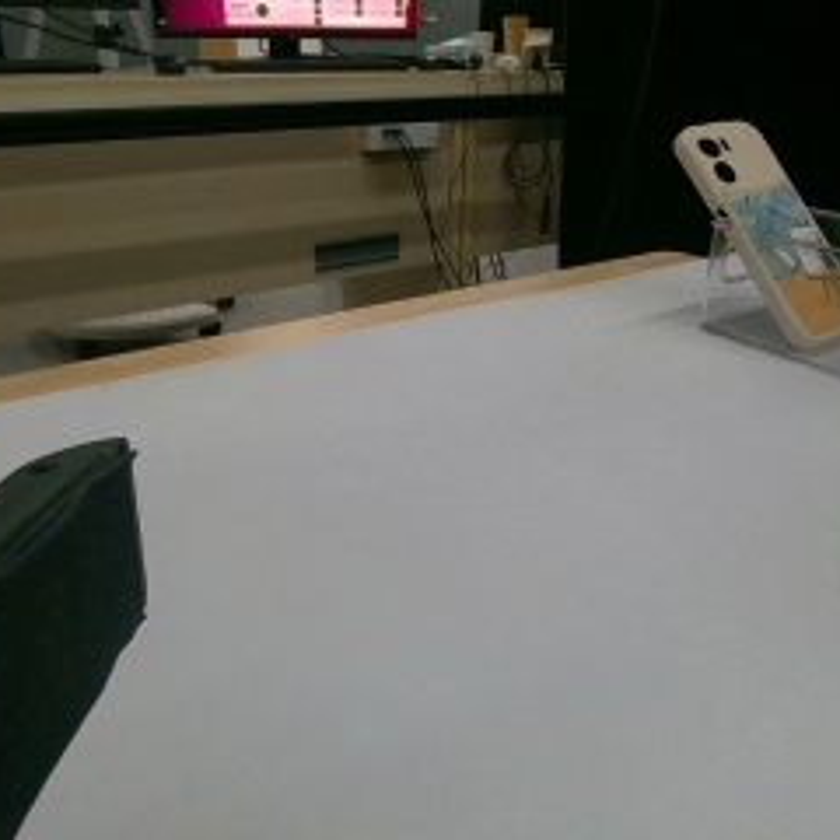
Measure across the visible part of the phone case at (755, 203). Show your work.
Real size ~ 16.7 cm
Edge pixels: (707, 124), (835, 336)
Size in the image = sqrt((835 - 707)**2 + (336 - 124)**2) = 248 px
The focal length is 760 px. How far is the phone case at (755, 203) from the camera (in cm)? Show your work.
Depth = focal length * real size / size in the image = 760 * 16.7 / 248 = 51.2 cm
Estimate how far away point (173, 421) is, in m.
0.393
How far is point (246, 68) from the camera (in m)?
1.652
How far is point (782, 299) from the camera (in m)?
0.470
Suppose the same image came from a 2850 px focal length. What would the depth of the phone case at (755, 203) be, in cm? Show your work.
Depth = focal length * real size / size in the image = 2850 * 16.7 / 248 = 191.9 cm
